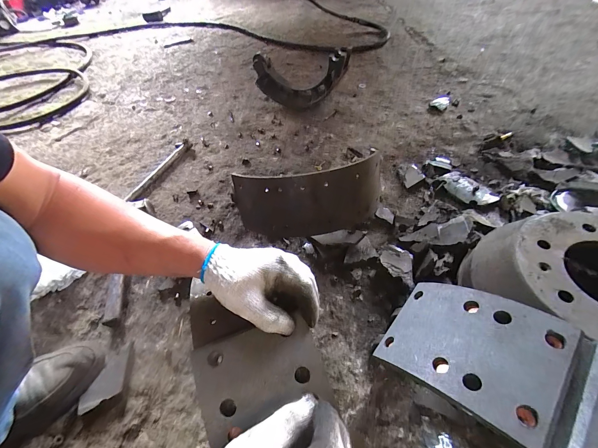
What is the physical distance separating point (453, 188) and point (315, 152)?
1.219ft

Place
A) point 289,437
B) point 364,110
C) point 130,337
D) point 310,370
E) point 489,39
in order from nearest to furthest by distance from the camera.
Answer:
point 289,437 → point 310,370 → point 130,337 → point 364,110 → point 489,39

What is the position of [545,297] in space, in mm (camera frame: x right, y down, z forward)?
(316, 95, 354)

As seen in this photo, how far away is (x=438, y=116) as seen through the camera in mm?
908

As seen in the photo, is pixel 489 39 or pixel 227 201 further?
pixel 489 39

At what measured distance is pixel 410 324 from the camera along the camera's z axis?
14.39 inches

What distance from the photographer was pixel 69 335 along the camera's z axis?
528 mm

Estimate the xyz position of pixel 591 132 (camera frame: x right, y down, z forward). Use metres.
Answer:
(0.820, -0.256, 0.774)

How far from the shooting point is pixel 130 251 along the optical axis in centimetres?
32.2

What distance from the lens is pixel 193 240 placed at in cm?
32.9

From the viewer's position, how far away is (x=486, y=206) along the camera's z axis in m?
0.613

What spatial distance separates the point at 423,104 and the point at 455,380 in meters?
0.937

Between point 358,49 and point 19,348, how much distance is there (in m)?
1.644

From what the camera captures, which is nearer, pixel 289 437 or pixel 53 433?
pixel 289 437

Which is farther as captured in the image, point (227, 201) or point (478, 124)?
point (478, 124)

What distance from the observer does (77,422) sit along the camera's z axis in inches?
17.40

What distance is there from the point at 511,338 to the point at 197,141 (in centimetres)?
94.2

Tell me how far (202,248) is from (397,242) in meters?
0.413

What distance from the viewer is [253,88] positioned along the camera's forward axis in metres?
1.166

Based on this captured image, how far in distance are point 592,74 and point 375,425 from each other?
1.380m

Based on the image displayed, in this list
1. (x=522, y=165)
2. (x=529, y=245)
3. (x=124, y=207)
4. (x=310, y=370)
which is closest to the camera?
(x=310, y=370)

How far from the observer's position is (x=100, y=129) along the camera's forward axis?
109.8 cm

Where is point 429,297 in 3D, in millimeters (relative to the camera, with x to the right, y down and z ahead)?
(179, 100, 378)
